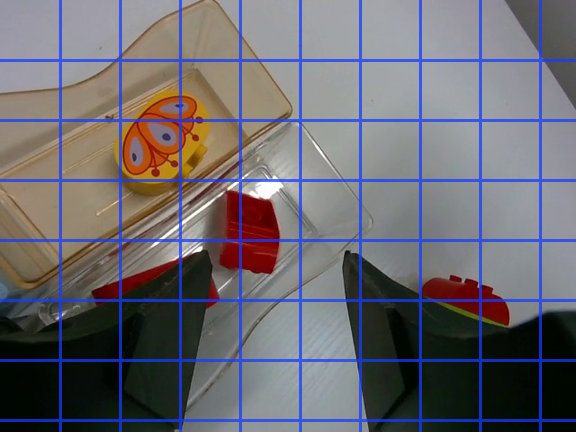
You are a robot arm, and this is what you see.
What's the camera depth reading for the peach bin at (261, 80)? Somewhere near 27.3 cm.
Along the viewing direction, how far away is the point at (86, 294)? The point at (86, 294) sits about 20.4 cm away.
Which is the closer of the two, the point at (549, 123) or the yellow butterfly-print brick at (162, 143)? Looks like the yellow butterfly-print brick at (162, 143).
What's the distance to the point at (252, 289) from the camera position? 24.6 cm, roughly.
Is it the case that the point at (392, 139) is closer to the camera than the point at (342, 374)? Nope.
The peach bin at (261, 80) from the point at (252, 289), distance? Roughly 15.9 cm in a straight line.
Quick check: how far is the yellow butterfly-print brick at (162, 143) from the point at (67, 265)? Roughly 8.4 cm in a straight line.
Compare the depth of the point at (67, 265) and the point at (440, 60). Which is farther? The more distant is the point at (440, 60).
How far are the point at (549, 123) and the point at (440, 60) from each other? The distance is about 16.6 cm.
